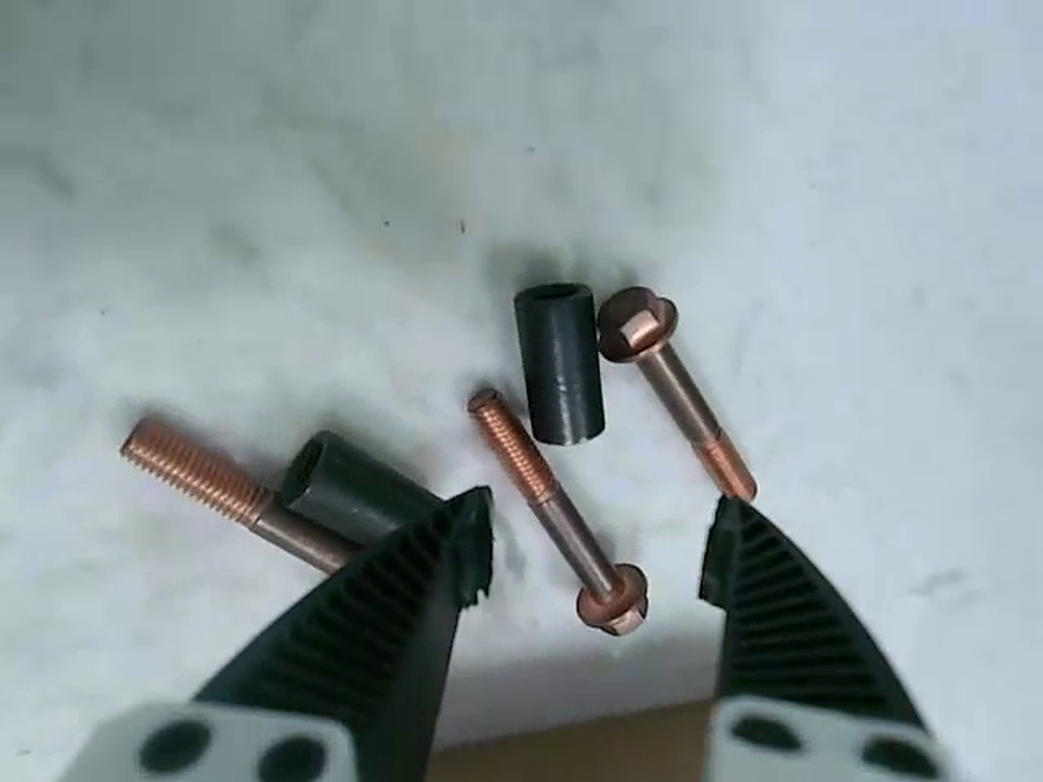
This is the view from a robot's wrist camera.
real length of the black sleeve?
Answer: about 1.4 inches
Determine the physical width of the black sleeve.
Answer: about 0.7 inches
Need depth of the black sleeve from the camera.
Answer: about 6.2 inches
